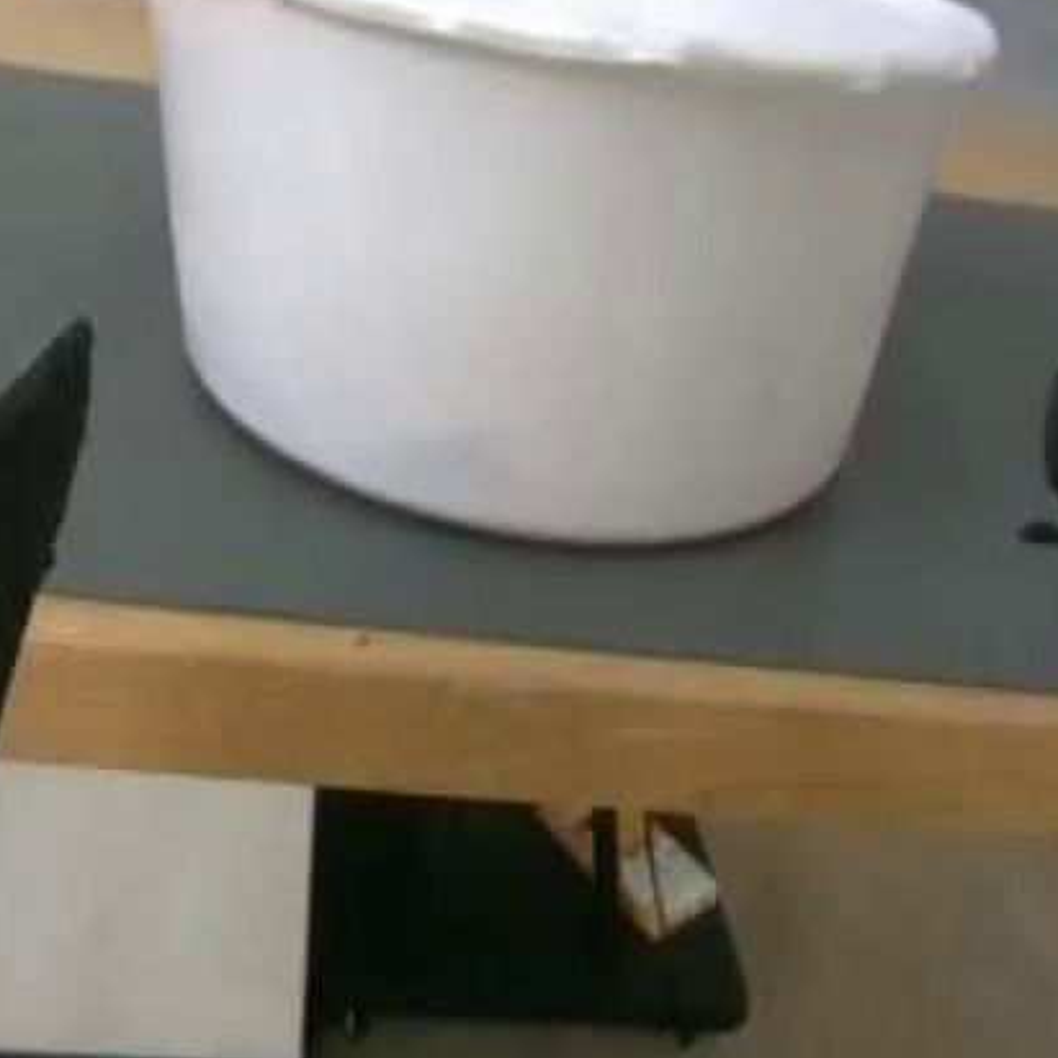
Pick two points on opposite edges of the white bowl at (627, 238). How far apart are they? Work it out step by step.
Physical size: about 18.5 cm
Endpoints: (164, 158), (898, 285)
Size in the image = sqrt((898 - 164)^2 + (285 - 158)^2) = 745 px
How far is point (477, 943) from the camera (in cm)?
126.7
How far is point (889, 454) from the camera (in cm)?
38.5
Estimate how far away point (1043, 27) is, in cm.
305.9
